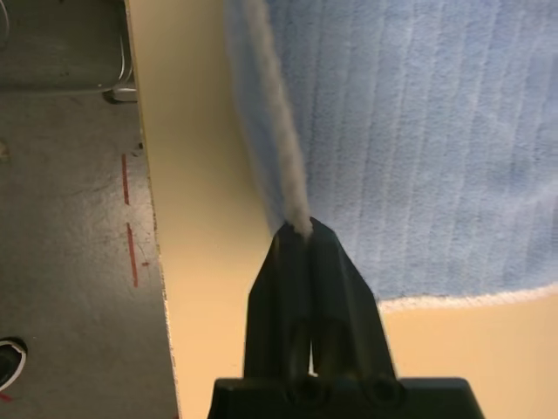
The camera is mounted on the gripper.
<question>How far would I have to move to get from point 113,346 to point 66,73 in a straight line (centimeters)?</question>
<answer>Around 95.1cm.</answer>
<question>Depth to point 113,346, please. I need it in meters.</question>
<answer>Looks like 1.010m.</answer>
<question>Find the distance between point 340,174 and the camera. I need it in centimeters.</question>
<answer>Looks like 15.1cm.</answer>
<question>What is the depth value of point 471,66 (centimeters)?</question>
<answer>About 15.3cm.</answer>
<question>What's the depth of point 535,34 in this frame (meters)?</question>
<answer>The camera is 0.156m from point 535,34.</answer>
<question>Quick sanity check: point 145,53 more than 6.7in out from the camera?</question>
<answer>nope</answer>
